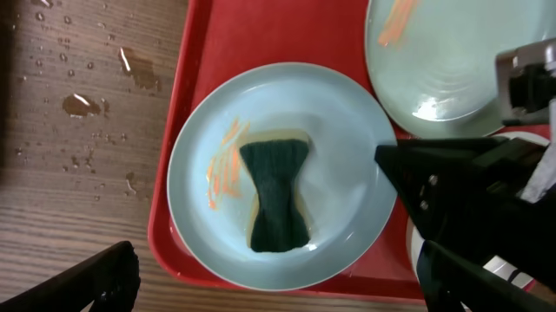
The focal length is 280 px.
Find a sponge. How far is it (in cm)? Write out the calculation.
Position in the image: (273, 151)
Edges: (273, 132), (273, 251)
Size in the image = 251 - 132 = 119 px
Actual size ≈ 9.2 cm
Distance from the camera = focal length × actual size / size in the image = 280 × 9.2 / 119 = 21.6 cm
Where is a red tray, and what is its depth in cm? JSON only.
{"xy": [244, 34], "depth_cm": 20.7}
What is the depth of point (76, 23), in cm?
18.7
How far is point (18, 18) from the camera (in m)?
0.18
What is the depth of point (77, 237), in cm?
21.7
